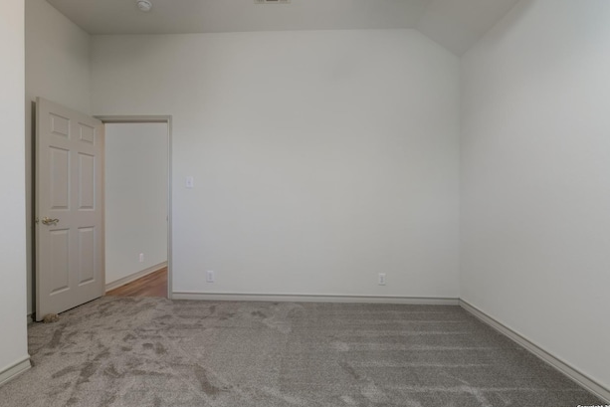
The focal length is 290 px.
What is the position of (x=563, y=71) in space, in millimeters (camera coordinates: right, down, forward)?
(1679, -859, 1924)

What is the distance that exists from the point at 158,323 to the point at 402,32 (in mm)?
3855

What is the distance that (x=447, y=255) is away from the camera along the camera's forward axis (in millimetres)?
3210

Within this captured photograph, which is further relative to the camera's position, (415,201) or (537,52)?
(415,201)

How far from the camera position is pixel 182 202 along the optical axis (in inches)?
130

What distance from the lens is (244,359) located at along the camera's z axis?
6.64ft

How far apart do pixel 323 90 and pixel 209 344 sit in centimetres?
273

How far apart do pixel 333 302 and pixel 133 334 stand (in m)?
1.94

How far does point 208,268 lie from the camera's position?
3308mm

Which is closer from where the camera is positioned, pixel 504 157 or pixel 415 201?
pixel 504 157

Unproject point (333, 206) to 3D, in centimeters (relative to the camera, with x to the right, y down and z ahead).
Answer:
(32, 3, 327)

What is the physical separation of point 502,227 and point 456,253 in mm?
769

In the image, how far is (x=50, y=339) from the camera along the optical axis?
229 centimetres

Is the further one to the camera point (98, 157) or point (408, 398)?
point (98, 157)

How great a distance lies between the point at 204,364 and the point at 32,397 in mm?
917

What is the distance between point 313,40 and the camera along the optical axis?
128 inches

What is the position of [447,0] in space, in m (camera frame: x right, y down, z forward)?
(1.27, -1.81, 2.63)

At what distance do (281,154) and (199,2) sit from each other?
1638mm

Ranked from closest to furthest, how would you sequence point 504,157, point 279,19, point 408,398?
point 408,398, point 504,157, point 279,19

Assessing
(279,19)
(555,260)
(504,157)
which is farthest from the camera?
(279,19)

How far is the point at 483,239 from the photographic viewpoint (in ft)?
9.11

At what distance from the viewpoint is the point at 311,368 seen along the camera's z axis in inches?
75.7

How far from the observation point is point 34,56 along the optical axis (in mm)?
2701
